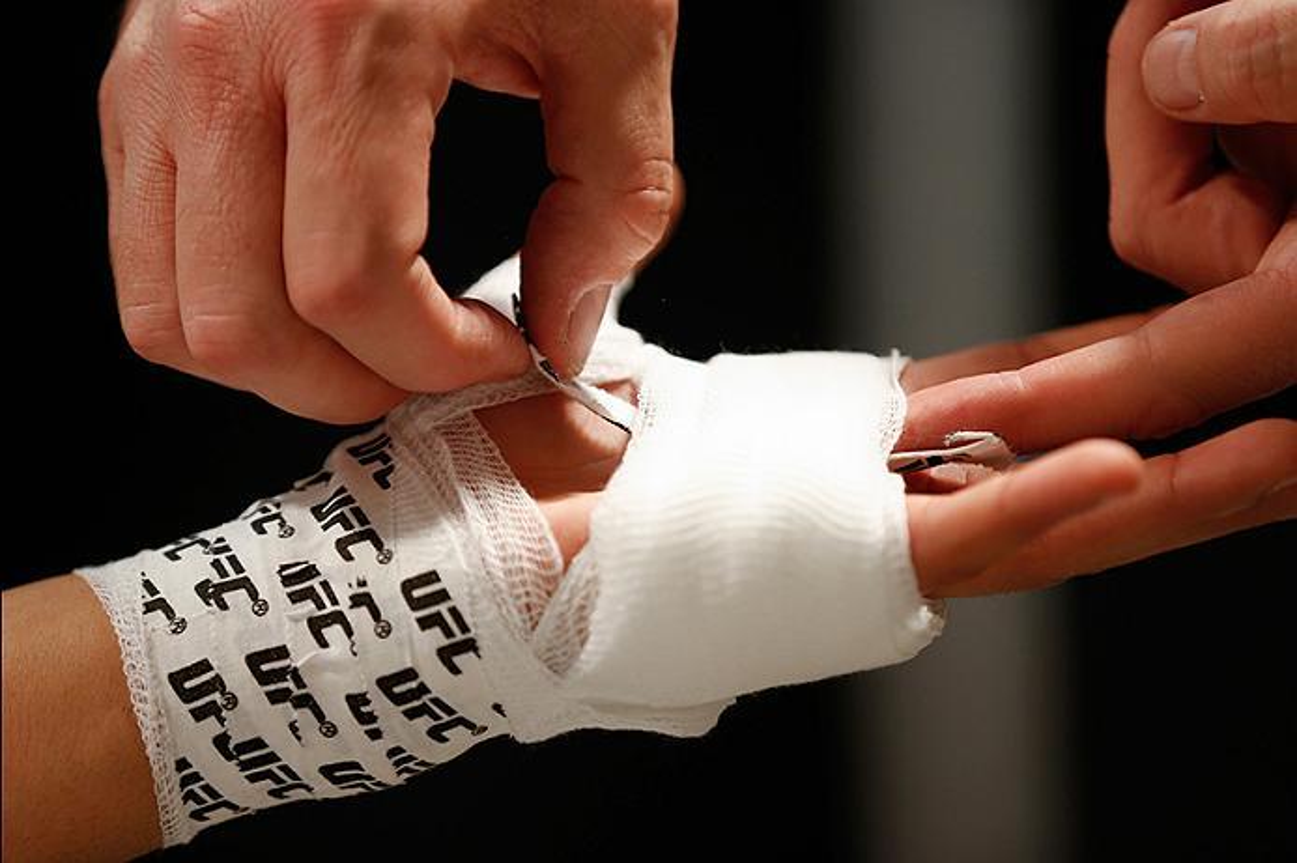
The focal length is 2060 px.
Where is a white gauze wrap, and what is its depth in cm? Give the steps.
Position in the image: (492, 604)
Opposite edges: (133, 693), (896, 477)
Apparent size = sqrt((896 - 133)^2 + (693 - 477)^2) = 793 px
Actual size ≈ 19.0 cm
Distance from the camera = focal length * actual size / apparent size = 2060 * 19.0 / 793 = 49.4 cm
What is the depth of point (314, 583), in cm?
50.0
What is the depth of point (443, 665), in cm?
49.0
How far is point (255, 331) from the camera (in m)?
0.497
